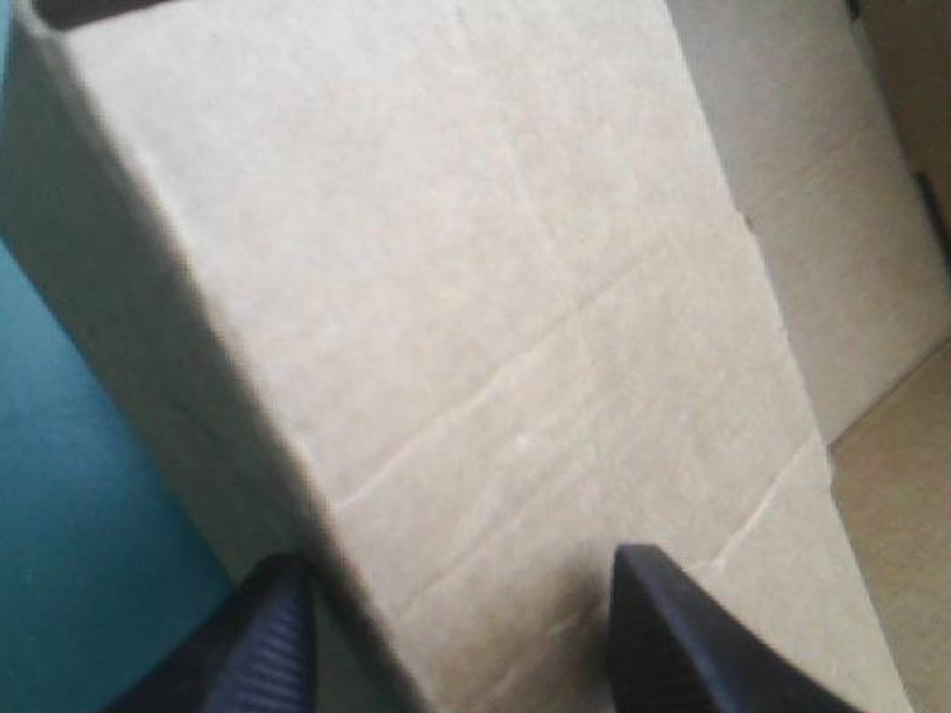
Input: pointing at the box at pixel 479,266: required horizontal and vertical move
Options: 0.002 m right; 0.044 m up | 0.002 m right; 0.044 m down
Output: 0.002 m right; 0.044 m up
Input: How far is the cover at pixel 479,355 from my fingertips?
Options: 0.035 m | 0.024 m | 0.016 m | 0.053 m
Output: 0.035 m
